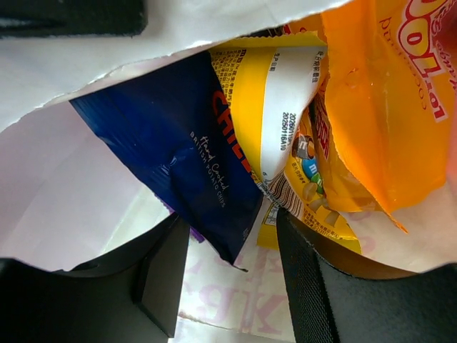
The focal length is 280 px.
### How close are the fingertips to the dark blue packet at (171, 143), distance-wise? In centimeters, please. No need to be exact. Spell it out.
five centimetres

